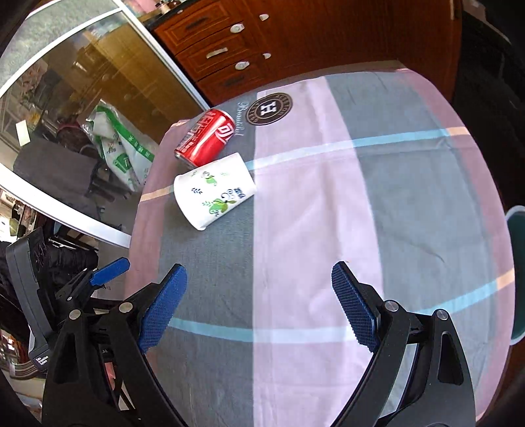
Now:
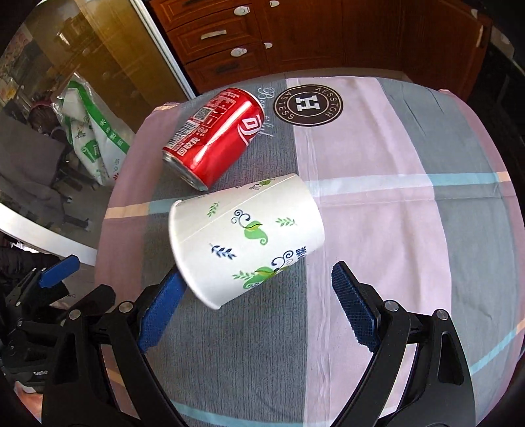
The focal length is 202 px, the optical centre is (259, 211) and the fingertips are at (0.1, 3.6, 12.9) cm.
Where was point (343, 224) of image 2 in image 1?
[278, 182]
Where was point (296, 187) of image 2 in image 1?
[233, 158]
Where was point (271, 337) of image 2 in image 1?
[232, 255]
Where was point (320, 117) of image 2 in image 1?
[275, 117]
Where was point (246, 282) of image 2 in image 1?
[210, 208]
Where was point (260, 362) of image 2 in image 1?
[225, 273]
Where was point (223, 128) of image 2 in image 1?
[207, 134]
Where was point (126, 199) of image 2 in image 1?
[154, 187]
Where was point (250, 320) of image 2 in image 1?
[221, 243]
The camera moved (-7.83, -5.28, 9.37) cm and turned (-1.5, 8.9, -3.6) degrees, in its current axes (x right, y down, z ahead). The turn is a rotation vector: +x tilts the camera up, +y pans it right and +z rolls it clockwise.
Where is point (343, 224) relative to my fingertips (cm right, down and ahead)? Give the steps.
Match in image 1: (278, 182)
Lens distortion: small
Without the rotation = (278, 182) rotated by (1.5, -8.9, 3.6) degrees = (249, 177)
Parallax in x = 249 - 343 = -94 px
Pixels from centre = 249 - 259 = -10 px
Depth = (focal length * move right - pixels from centre * move ahead) / parallax = (202 * (-7.83) - (-10) * 9.37) / (-94) = (-1581.66 - (-93.7)) / (-94) = -1487.96 / (-94) = 15.8 cm
Right of the camera: about 7.0 cm
Down from the camera: about 1.1 cm
From the fingertips = (right, down, depth) - fingertips = (7.0, 1.1, 15.8) - (0.1, 3.6, 12.9) = (6.9, -2.5, 2.9) cm
Between the fingers? no
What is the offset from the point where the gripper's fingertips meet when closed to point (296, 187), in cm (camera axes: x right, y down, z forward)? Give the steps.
Match in image 1: (233, 158)
Lens distortion: small
Without the rotation = (233, 158) rotated by (1.5, -8.9, 3.6) degrees = (204, 148)
Parallax in x = 204 - 296 = -92 px
Pixels from centre = 204 - 259 = -55 px
Depth = (focal length * move right - pixels from centre * move ahead) / parallax = (202 * (-7.83) - (-55) * 9.37) / (-92) = (-1581.66 - (-515.35)) / (-92) = -1066.31 / (-92) = 11.6 cm
Right of the camera = (x - centre x) * depth / focal length = (296 - 259) * 11.6 / 202 = 2.1 cm
Down from the camera = (y - centre y) * depth / focal length = (187 - 211) * 11.6 / 202 = -1.4 cm
From the fingertips = (right, down, depth) - fingertips = (2.1, -1.4, 11.6) - (0.1, 3.6, 12.9) = (2.0, -5.0, -1.3) cm
Between the fingers? no
